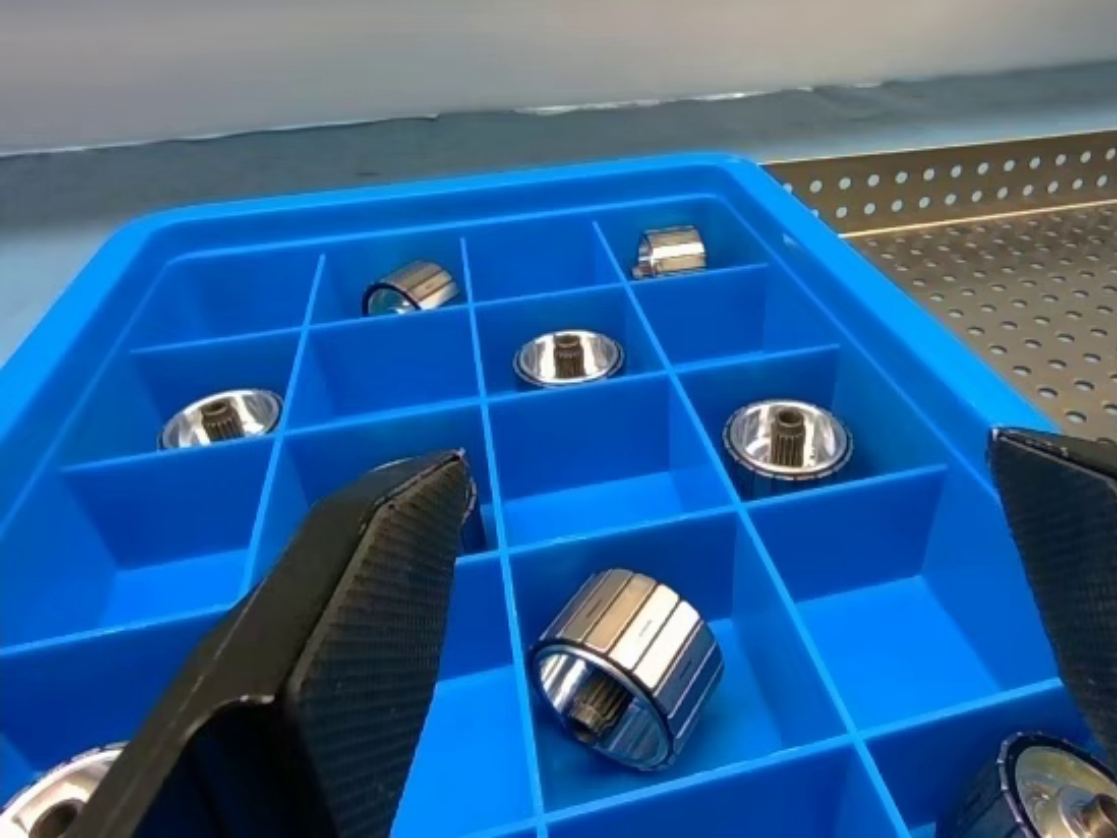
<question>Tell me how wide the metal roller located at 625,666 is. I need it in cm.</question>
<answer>I'd say 3.6cm.</answer>
